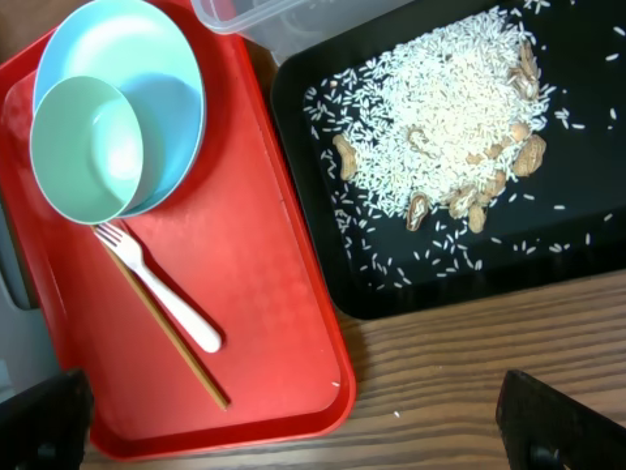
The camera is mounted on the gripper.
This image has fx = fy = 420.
Q: please estimate depth for point x=249, y=60
[A] 16 centimetres
[B] 8 centimetres
[C] 32 centimetres
A: [C]
Q: Say which is nearer to the lens: point x=274, y=402 or point x=468, y=334.
[A] point x=468, y=334
[B] point x=274, y=402
A: [A]
Q: Nearer to camera: point x=16, y=59, or point x=625, y=209?
[A] point x=16, y=59
[B] point x=625, y=209
A: [B]
Q: Which object lies further away from the lens, point x=416, y=363 or point x=616, y=311?
[A] point x=416, y=363
[B] point x=616, y=311
A: [A]
Q: Judging from the image, how far is point x=625, y=209 from point x=616, y=311?
[A] 4 centimetres
[B] 7 centimetres
A: [B]
